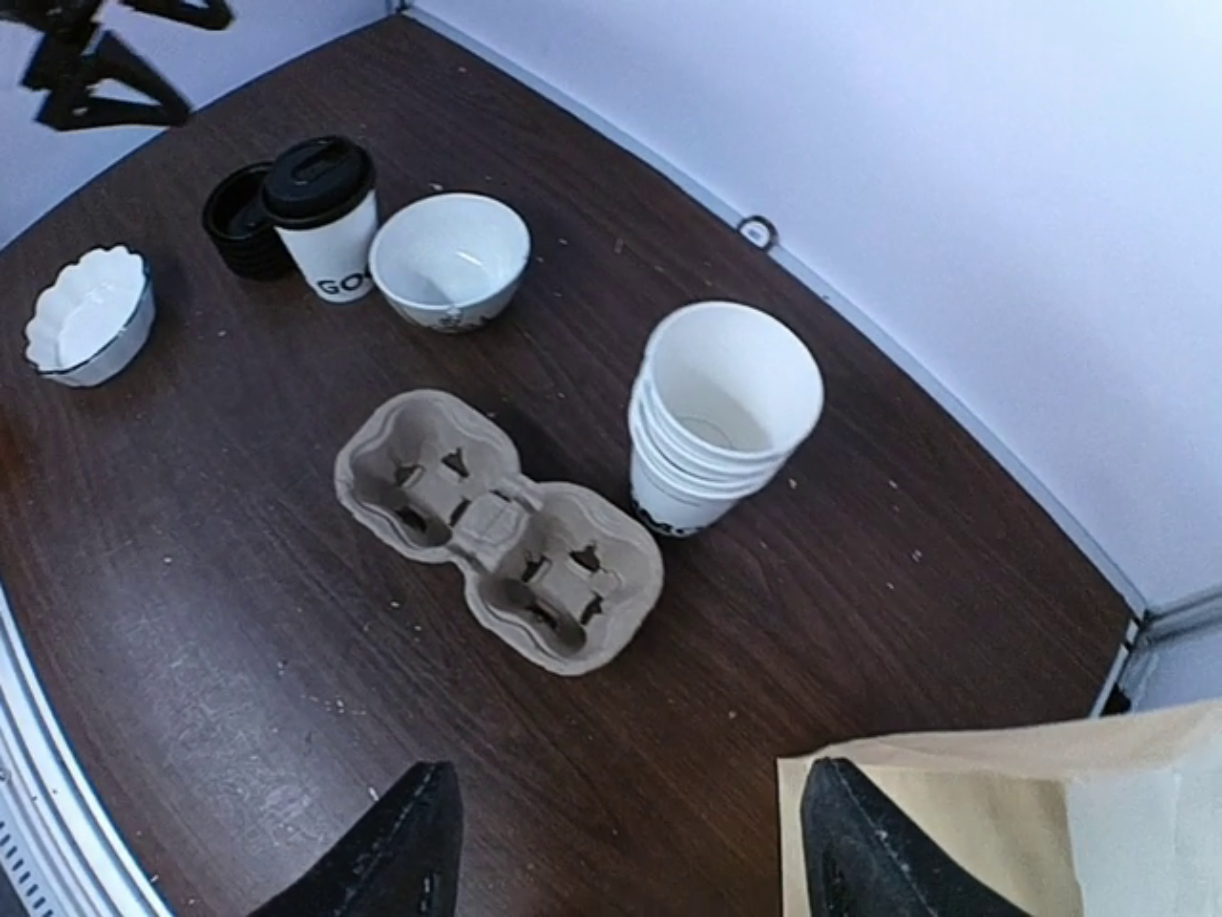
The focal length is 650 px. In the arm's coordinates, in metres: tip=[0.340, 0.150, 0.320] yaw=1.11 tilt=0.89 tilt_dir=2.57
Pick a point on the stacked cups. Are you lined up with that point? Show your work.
Stacked cups: at (726, 411)
Going straight down, the gripper lands at: (564, 770)
Offset right in the image ≈ 0.081 m
Offset up in the image ≈ 0.187 m
Image right, in the arm's axes = (cos(yaw), sin(yaw)) = (cos(1.11), sin(1.11)) = (0.445, 0.896)
Image up, in the arm's axes = (-sin(yaw), cos(yaw)) = (-0.896, 0.445)
Move = offset right × image right + offset up × image up = 0.081 × (0.445, 0.896) + 0.187 × (-0.896, 0.445) = (-0.132, 0.156) m
New position = tip + move = (0.340, 0.150) + (-0.132, 0.156) = (0.208, 0.306) m
Length of the move = √((-0.132)² + 0.156²) = 0.204 m
Lined up (within 0.02 m)? 0.204 ≥ 0.02, so no
